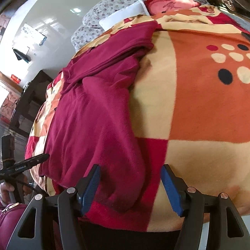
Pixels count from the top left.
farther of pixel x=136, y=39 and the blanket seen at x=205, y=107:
pixel x=136, y=39
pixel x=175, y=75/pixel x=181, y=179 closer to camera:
pixel x=181, y=179
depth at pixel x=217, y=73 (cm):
13.6
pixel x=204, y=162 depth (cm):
9.9
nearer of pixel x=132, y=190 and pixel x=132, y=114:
pixel x=132, y=190
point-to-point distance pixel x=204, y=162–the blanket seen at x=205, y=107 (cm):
6.9
